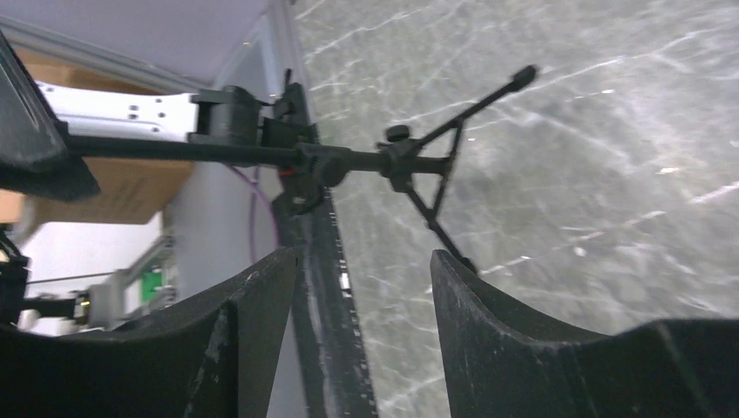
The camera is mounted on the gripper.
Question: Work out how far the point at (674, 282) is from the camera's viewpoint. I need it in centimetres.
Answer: 25.6

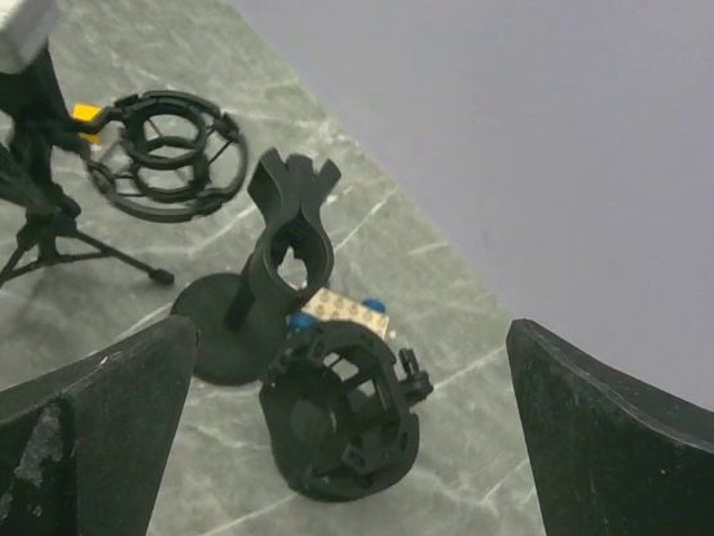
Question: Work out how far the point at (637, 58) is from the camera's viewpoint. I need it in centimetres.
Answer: 45.7

